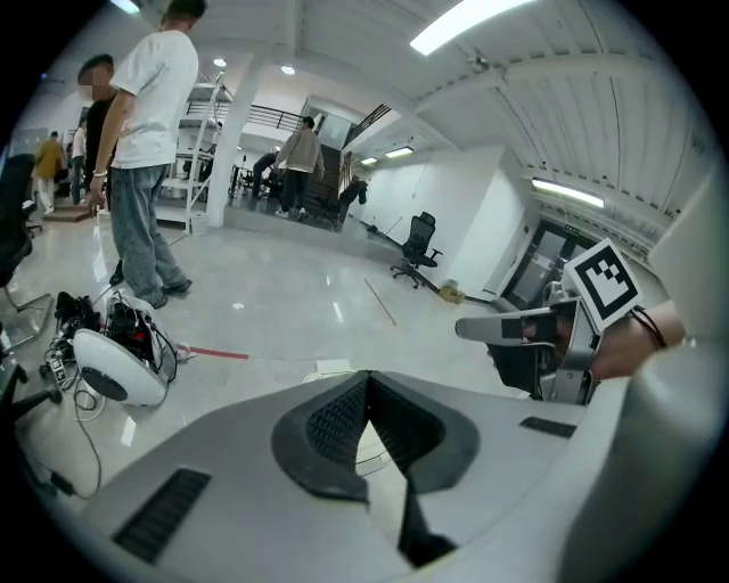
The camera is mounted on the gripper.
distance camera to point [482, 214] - 230.2 centimetres.
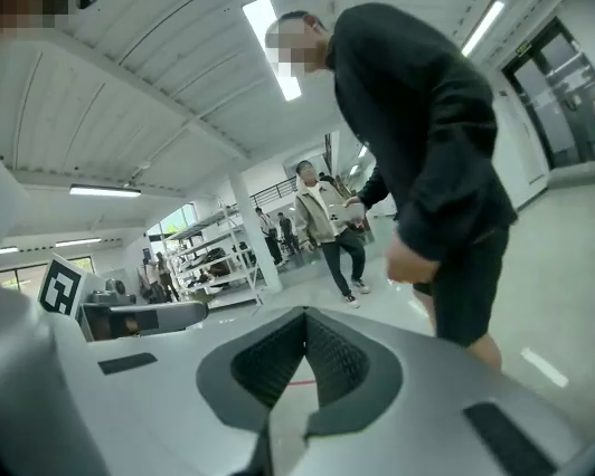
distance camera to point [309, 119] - 266.1 centimetres.
